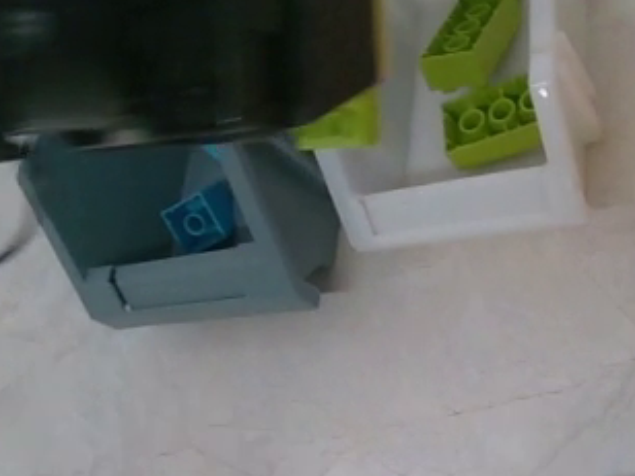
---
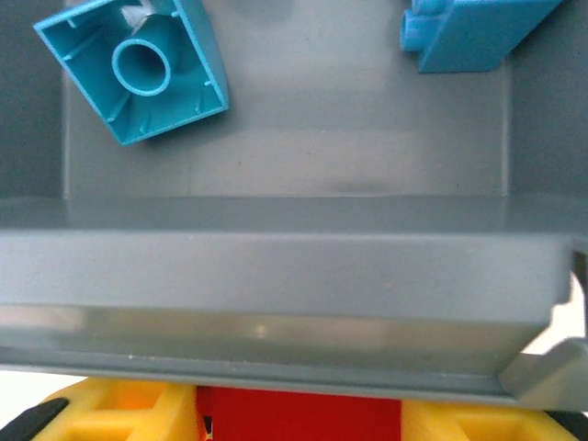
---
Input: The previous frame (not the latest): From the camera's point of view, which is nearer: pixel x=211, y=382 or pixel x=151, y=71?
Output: Pixel x=151, y=71
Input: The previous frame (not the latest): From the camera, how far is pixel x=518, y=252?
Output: 39.2 centimeters
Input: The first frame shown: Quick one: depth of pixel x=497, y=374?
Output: 37.3 centimeters
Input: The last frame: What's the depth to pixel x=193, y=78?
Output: 9.4 centimeters
